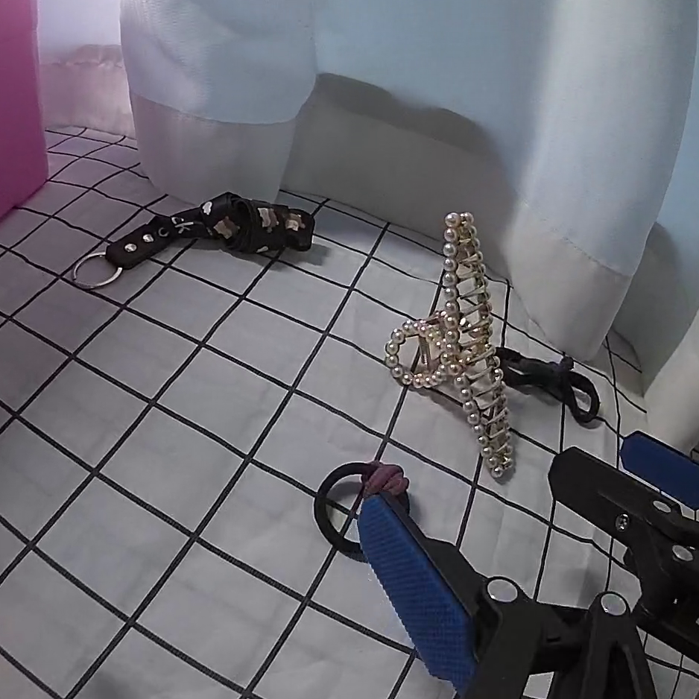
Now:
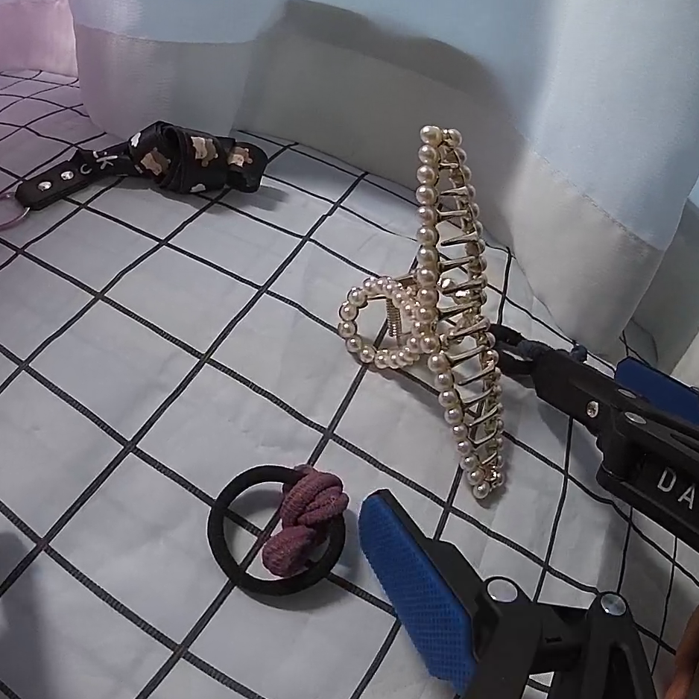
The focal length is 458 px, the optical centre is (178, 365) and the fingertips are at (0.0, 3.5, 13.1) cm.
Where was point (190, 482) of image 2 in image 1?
[296, 481]
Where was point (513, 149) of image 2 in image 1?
[509, 201]
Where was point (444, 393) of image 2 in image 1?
[466, 403]
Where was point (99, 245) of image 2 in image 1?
[191, 301]
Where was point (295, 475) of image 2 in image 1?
[370, 468]
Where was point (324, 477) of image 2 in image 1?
[390, 467]
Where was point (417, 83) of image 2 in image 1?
[431, 146]
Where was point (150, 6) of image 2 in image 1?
[215, 90]
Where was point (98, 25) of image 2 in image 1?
[163, 102]
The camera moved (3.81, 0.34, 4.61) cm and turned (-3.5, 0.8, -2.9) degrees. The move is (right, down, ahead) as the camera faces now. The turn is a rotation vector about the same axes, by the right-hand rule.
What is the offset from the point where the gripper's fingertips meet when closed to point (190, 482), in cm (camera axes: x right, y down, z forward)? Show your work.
Match in image 1: (296, 481)
Lens distortion: small
With the camera's turn undone = (296, 481) rotated by (3.5, -0.8, 2.9) degrees = (282, 457)
Parallax in x = 282 - 190 = 92 px
Pixels from centre = 282 - 178 = 104 px
Depth = (focal length * move right - pixels from centre * move ahead) / parallax = (458 * 3.81 - 104 * 4.61) / 92 = (1744.98 - 479.44) / 92 = 1265.54 / 92 = 13.8 cm
Right of the camera = (x - centre x) * depth / focal length = (190 - 178) * 13.8 / 458 = 0.4 cm
Down from the camera = (y - centre y) * depth / focal length = (482 - 365) * 13.8 / 458 = 3.5 cm
From the fingertips = (right, down, depth) - fingertips = (0.4, 3.5, 13.8) - (0.0, 3.5, 13.1) = (0.4, 0.0, 0.7) cm
Between the fingers? maybe
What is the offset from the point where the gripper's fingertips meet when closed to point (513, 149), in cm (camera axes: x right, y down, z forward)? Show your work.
Match in image 1: (509, 201)
Lens distortion: too large to triangulate
Depth by eye ~ 16.0 cm
Right of the camera ~ 16.4 cm
Down from the camera ~ -10.6 cm
From the fingertips = (right, down, depth) - fingertips = (16.4, -10.6, 16.0) - (0.0, 3.5, 13.1) = (16.4, -14.1, 2.9) cm
Between the fingers? no
